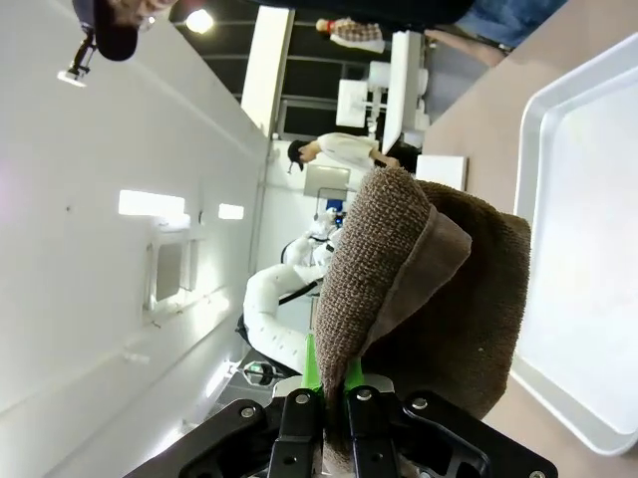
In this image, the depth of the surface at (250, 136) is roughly 16 ft.
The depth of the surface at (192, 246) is 12 ft.
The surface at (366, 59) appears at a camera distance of 17 ft.
